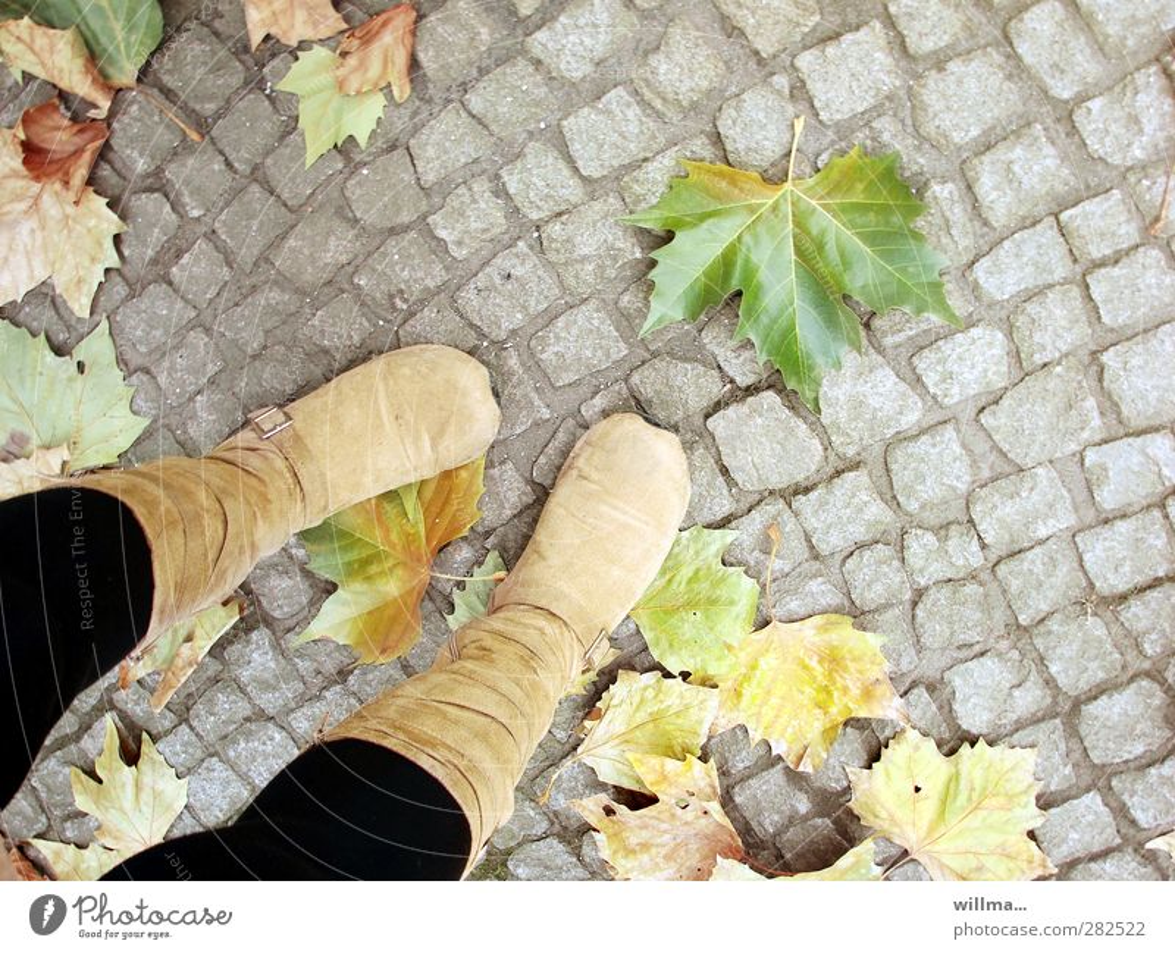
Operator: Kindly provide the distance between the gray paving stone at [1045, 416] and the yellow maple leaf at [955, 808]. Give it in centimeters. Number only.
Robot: 26.9
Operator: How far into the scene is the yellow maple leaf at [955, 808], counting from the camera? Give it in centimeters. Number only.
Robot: 81.0
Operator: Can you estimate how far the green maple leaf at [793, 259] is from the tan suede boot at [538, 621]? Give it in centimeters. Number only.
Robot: 28.6
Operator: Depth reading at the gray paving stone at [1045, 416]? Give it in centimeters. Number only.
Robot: 79.8
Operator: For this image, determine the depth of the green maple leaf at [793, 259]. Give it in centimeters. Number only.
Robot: 76.5
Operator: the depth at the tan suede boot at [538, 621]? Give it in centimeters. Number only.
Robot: 79.2
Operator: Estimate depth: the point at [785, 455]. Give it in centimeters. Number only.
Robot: 82.2
